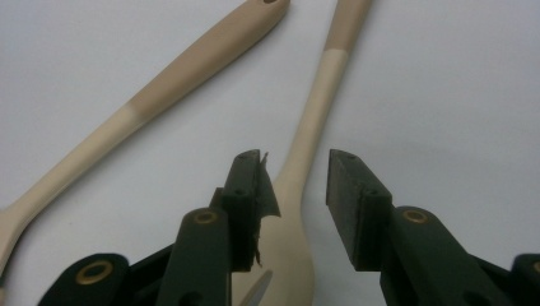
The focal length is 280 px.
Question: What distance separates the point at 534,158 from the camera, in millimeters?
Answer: 125

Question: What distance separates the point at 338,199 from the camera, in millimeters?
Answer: 85

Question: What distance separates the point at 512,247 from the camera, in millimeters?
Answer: 119

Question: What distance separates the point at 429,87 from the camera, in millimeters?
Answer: 147

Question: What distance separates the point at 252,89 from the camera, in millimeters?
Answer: 177

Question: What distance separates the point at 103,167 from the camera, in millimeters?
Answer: 180

